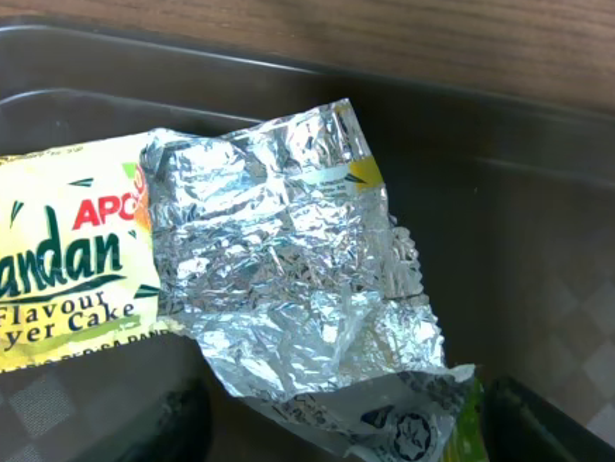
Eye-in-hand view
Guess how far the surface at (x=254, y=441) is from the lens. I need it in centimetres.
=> 11.9 cm
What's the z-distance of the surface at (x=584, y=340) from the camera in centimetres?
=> 12.7 cm
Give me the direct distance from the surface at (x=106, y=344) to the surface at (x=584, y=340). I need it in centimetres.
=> 13.1 cm
